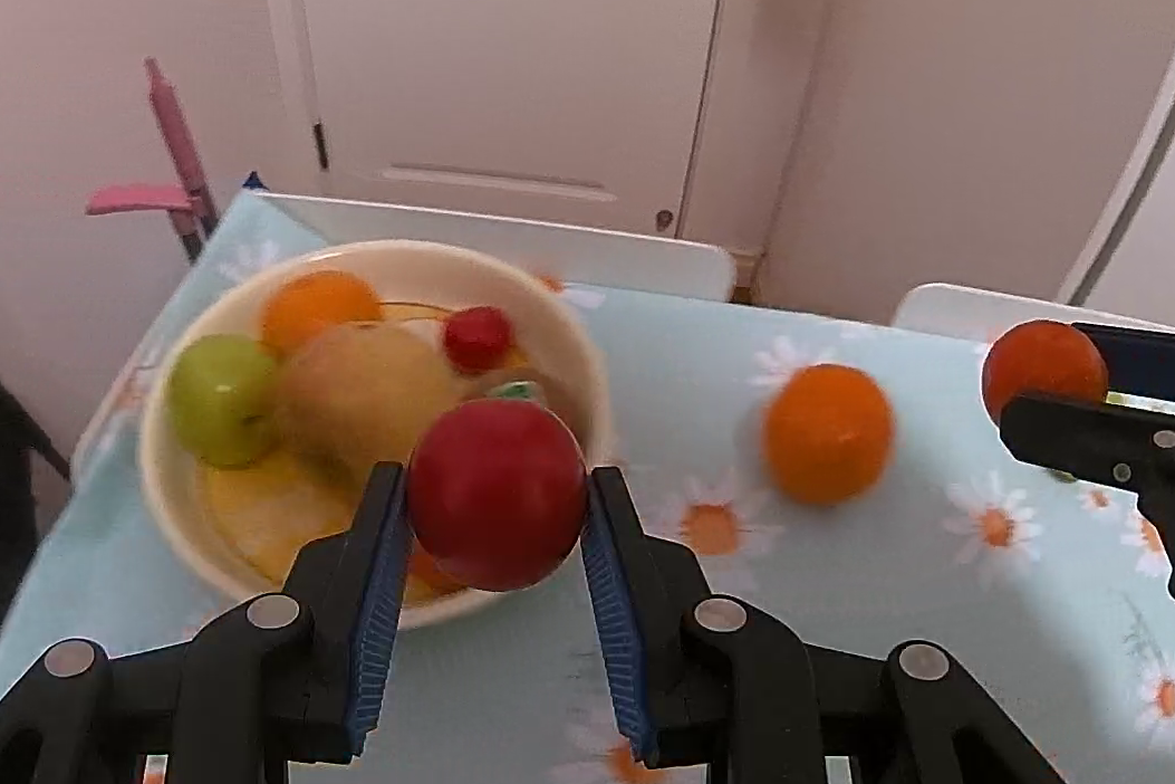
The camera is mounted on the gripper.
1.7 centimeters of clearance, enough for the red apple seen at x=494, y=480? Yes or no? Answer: no
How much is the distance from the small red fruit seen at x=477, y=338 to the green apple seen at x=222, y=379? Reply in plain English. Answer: About 11.4 centimeters.
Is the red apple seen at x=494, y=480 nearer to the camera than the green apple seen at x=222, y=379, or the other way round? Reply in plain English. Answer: The nearer one is the red apple.
